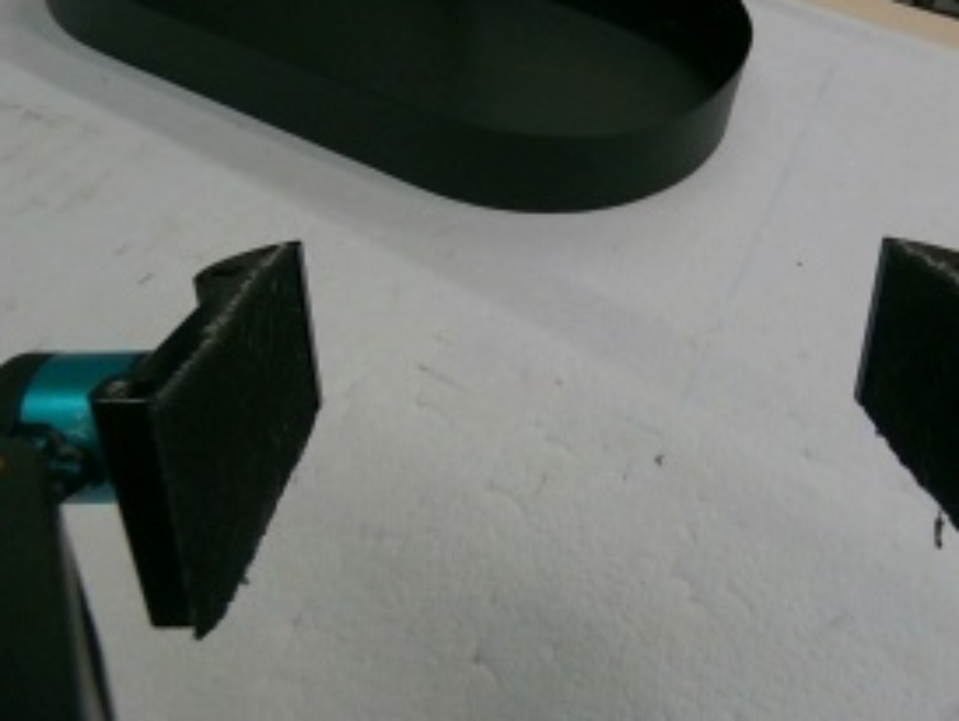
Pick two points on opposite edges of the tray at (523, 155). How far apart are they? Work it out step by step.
Actual span ≈ 22.7 cm
Edges: (120, 61), (743, 61)
Span in pixels = 743 - 120 = 623 px
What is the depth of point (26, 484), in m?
0.064
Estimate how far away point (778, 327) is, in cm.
21.6
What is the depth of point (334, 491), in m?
0.174
